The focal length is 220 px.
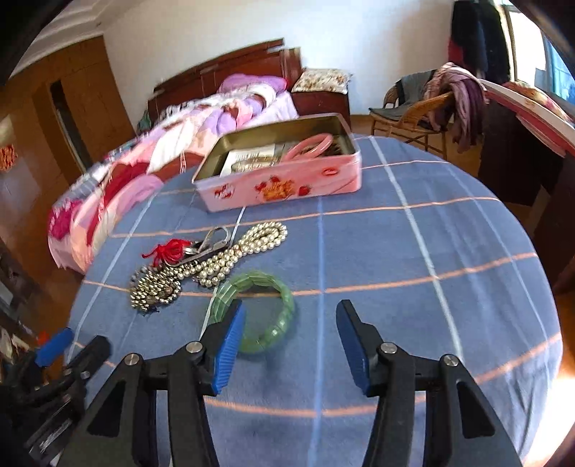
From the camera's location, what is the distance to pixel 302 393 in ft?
0.37

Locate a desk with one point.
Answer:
[520, 143]

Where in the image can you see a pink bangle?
(311, 145)

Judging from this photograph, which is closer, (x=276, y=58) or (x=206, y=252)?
(x=206, y=252)

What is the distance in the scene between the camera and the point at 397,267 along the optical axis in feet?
0.53

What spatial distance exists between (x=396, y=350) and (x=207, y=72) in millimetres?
2709

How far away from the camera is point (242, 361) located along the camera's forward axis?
0.444 ft

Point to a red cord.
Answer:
(168, 250)

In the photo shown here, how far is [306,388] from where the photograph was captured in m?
0.12

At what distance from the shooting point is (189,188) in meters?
0.31

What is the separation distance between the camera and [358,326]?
88 mm

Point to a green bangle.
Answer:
(266, 312)

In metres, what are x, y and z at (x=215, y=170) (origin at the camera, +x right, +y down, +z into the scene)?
(-0.109, -0.113, 0.298)

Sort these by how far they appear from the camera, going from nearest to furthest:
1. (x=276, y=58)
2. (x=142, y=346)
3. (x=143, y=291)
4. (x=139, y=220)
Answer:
(x=142, y=346) → (x=143, y=291) → (x=139, y=220) → (x=276, y=58)

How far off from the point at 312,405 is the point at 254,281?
0.10 m

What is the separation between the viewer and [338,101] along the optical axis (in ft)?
5.33

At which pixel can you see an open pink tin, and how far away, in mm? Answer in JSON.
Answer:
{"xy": [284, 183], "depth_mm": 233}

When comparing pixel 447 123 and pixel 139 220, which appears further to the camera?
pixel 447 123

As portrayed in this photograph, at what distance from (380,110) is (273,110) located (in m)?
0.74

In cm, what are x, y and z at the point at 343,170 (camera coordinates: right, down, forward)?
(5.6, -8.0, 21.8)

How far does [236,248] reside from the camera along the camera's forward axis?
0.20 metres

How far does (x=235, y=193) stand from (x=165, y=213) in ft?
0.42
